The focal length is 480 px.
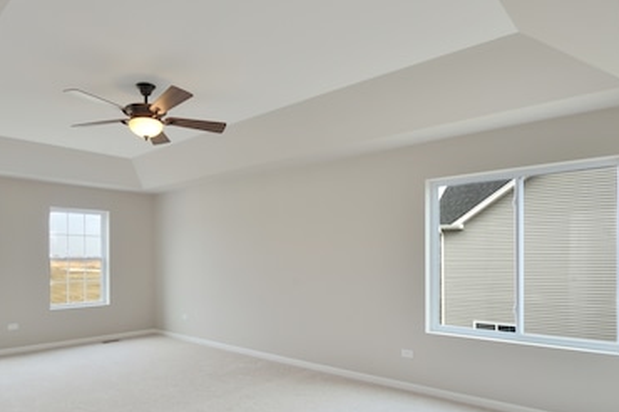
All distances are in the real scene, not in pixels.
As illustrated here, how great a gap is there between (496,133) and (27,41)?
3.76 meters

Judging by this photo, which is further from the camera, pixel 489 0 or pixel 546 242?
pixel 546 242

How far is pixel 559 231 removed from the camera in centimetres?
422

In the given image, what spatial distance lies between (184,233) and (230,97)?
355 centimetres

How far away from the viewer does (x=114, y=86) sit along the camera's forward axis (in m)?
4.05

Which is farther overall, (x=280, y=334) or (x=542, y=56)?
(x=280, y=334)

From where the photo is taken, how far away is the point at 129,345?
681 cm

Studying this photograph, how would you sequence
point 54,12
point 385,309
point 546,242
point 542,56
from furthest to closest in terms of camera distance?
point 385,309 > point 546,242 > point 542,56 > point 54,12

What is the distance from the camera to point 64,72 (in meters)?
3.74

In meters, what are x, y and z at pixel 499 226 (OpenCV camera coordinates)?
(1.74, 0.21, 4.59)

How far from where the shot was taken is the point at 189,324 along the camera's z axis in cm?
730

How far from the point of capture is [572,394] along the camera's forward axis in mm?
3867

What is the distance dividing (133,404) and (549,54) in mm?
4297

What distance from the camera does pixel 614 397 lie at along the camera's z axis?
3.70 metres

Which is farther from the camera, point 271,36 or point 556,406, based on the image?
point 556,406

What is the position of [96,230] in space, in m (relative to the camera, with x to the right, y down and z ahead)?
(-3.43, 0.40, 7.54)

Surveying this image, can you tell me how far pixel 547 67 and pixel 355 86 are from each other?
57.6 inches

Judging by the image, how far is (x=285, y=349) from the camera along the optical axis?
593 cm

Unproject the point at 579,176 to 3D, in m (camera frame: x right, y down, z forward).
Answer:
(2.20, -0.22, 4.16)

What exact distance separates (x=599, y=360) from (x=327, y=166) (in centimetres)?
322

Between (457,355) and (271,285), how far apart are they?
2.50 meters

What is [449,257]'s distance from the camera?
16.0ft

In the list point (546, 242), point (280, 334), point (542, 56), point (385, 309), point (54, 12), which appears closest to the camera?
point (54, 12)
